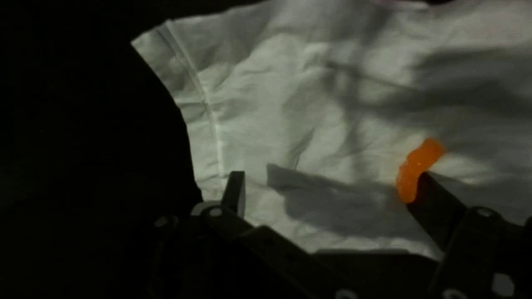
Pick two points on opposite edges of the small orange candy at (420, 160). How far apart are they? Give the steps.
Real size: about 3.5 cm
Edges: (399, 195), (434, 140)
Apparent size = sqrt((434 - 399)^2 + (195 - 140)^2) = 65 px
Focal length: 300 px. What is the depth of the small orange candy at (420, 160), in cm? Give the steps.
Depth = focal length * real size / apparent size = 300 * 3.5 / 65 = 16.2 cm
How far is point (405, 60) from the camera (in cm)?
12.7
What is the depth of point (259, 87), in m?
0.15
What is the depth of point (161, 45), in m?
0.15
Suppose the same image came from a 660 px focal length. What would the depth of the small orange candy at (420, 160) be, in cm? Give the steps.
Depth = focal length * real size / apparent size = 660 * 3.5 / 65 = 35.5 cm
